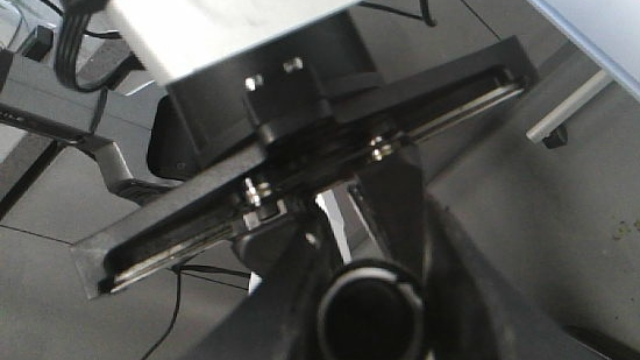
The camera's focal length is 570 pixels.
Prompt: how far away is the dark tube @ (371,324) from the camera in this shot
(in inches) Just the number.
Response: 3.7

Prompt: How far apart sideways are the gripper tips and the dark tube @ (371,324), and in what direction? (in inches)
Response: left: 0.1

